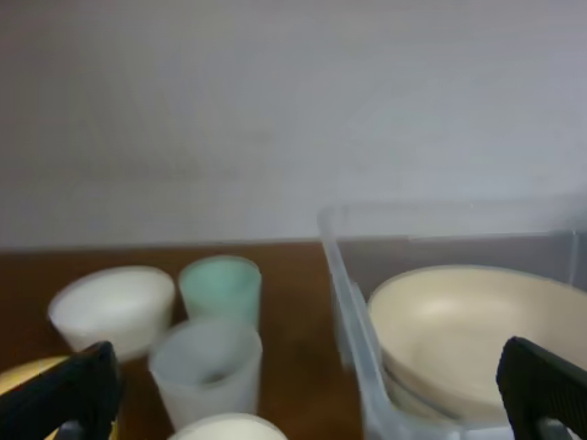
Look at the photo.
Measured from the gripper's fingertips, the closer of the beige bowl seen at (450, 311) and the white cup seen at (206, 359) is the white cup.
The sideways direction that takes the gripper toward the white bowl seen at (110, 307) is left.
